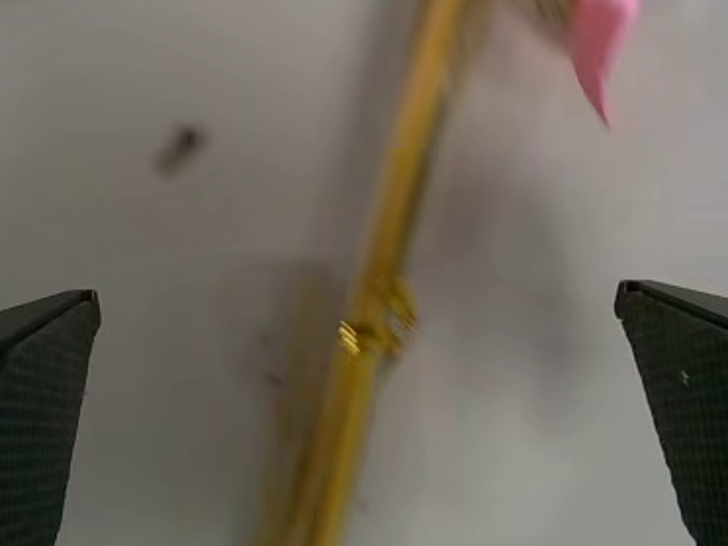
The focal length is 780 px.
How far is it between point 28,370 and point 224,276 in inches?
1.88

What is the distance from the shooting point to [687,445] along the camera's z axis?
91 millimetres

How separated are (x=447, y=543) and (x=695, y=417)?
46 millimetres

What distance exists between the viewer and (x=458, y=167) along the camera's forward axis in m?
0.127

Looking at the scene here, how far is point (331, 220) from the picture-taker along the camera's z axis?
12.4 centimetres

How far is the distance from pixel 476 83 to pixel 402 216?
2.6 cm

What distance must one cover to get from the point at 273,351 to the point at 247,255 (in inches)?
0.62

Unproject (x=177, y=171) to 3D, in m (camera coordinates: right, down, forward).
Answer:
(-0.031, -0.017, 0.124)

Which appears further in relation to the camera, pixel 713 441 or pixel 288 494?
pixel 288 494

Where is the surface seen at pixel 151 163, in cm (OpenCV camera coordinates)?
(-3.5, -1.8, 12.4)

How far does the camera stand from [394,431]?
0.396 ft

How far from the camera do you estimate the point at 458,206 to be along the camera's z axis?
0.413 feet

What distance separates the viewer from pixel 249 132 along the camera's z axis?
0.126 meters

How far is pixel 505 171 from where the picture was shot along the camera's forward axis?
0.417 feet

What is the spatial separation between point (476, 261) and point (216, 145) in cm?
4.6

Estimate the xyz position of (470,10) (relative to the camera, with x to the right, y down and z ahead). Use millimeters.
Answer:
(18, -44, 129)

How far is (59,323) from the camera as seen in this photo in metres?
0.087

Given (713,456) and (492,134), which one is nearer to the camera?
(713,456)

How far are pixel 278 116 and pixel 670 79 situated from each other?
0.065m

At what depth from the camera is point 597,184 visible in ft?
0.418
